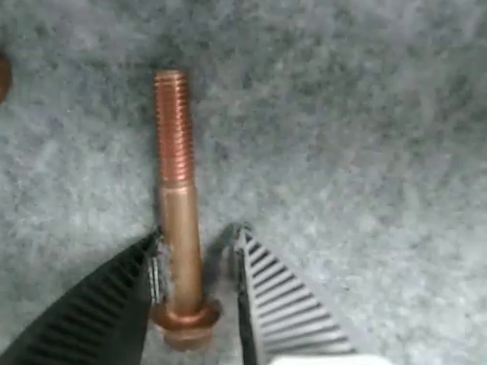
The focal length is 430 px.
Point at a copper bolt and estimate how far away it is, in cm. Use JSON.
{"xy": [185, 318], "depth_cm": 12.0}
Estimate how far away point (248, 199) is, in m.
0.117
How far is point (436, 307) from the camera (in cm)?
11.9
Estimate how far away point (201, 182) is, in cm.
11.8
